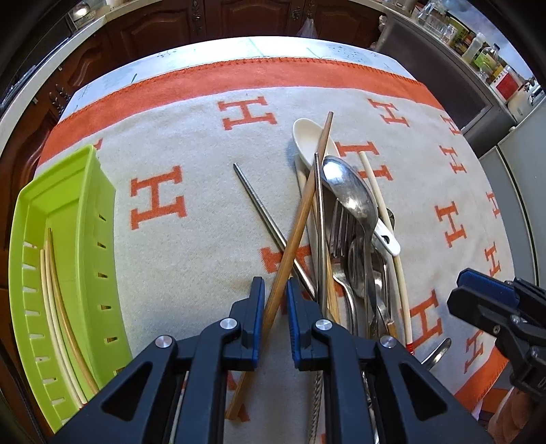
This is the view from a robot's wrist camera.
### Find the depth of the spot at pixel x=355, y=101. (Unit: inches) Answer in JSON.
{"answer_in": 7.7}

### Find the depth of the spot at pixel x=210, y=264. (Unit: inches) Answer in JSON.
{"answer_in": 5.1}

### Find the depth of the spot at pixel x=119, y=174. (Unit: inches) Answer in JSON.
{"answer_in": 5.6}

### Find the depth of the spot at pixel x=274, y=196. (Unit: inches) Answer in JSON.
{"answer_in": 5.8}

